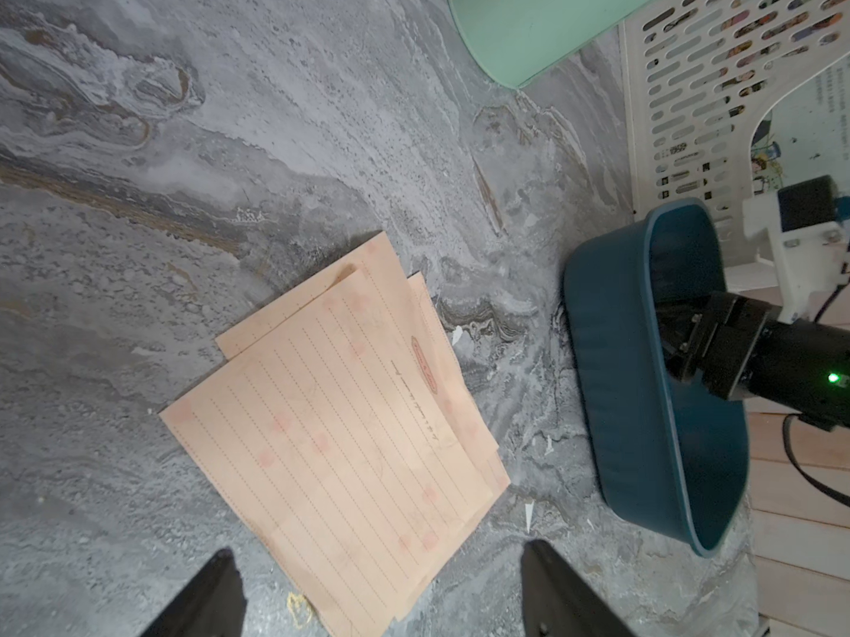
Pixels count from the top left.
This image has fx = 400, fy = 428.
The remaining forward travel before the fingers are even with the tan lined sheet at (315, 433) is 8 cm.
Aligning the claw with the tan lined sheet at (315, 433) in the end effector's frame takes 3 cm left and 3 cm down.
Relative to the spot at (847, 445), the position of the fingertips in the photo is lower.
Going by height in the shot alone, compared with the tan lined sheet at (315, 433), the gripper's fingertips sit lower.
